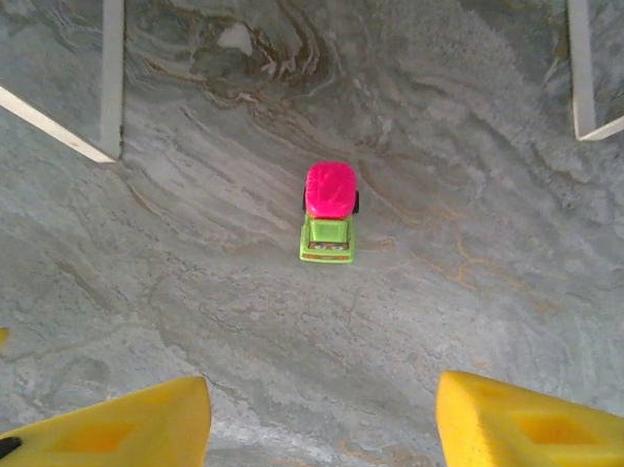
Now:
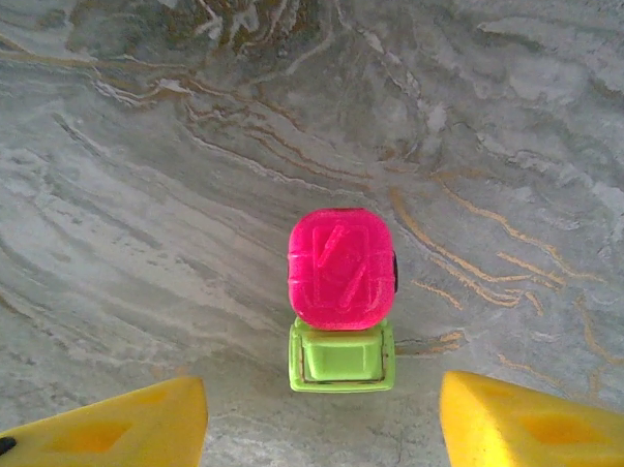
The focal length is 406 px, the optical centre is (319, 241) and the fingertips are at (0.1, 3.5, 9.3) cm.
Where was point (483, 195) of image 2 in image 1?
[409, 168]
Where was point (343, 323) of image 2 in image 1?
[330, 212]
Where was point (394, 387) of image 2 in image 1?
[354, 264]
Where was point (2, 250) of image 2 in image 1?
[146, 178]
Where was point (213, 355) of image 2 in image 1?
[258, 242]
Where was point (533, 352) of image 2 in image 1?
[430, 253]
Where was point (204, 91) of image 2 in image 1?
[263, 101]
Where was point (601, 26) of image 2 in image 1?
[477, 85]
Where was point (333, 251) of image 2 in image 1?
[328, 179]
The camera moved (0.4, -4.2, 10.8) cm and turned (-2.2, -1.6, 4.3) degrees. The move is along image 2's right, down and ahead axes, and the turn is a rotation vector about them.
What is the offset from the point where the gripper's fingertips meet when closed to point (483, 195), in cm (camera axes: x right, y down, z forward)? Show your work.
Same point in image 1: (409, 168)
Lens distortion: small
With the camera's turn undone = (409, 168) rotated by (2.2, 1.6, -4.3) degrees = (415, 144)
Disparity in x = 415 - 483 = -68 px
Pixels from centre = 415 - 319 = 96 px
Depth = (focal length * move right - pixels from centre * move ahead) / disparity = (406 * 0.4 - 96 * 10.8) / (-68) = (162.4 - 1036.8) / (-68) = -874.4 / (-68) = 12.9 cm
Right of the camera = (x - centre x) * depth / focal length = (483 - 319) * 12.9 / 406 = 5.2 cm
Down from the camera = (y - centre y) * depth / focal length = (195 - 241) * 12.9 / 406 = -1.5 cm
Offset = (right, down, depth) - fingertips = (5.2, -1.5, 12.9) - (0.1, 3.5, 9.3) = (5.1, -5.0, 3.6) cm
Would the fingertips close on that exact spot? no
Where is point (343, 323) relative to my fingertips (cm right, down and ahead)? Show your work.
Same point in image 1: (330, 212)
Lens distortion: small
With the camera's turn undone = (330, 212) rotated by (2.2, 1.6, -4.3) degrees = (339, 195)
Disparity in y = 195 - 323 = -128 px
Pixels from centre = 195 - 241 = -46 px
Depth = (focal length * move down - pixels from centre * move ahead) / disparity = (406 * (-4.2) - (-46) * 10.8) / (-128) = (-1705.2 - (-496.8)) / (-128) = -1208.4 / (-128) = 9.4 cm
Right of the camera = (x - centre x) * depth / focal length = (343 - 319) * 9.4 / 406 = 0.6 cm
Down from the camera = (y - centre y) * depth / focal length = (323 - 241) * 9.4 / 406 = 1.9 cm
Offset = (right, down, depth) - fingertips = (0.6, 1.9, 9.4) - (0.1, 3.5, 9.3) = (0.5, -1.6, 0.1) cm
Would the fingertips close on that exact spot? maybe
